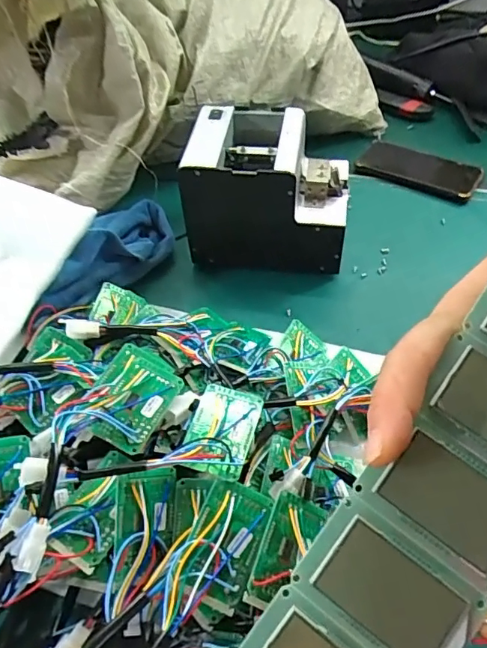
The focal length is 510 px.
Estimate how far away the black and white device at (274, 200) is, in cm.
60.9
